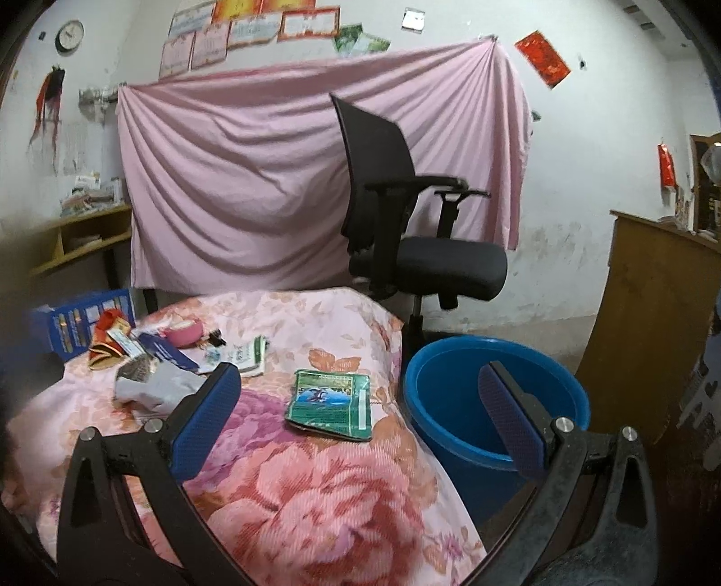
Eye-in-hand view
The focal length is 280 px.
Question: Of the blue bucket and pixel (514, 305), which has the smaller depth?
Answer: the blue bucket

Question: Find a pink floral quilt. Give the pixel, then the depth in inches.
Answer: (342, 486), 5.7 inches

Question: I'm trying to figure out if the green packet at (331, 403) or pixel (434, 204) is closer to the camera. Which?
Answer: the green packet at (331, 403)

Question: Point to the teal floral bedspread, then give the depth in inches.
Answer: This image doesn't seem to have a teal floral bedspread in it.

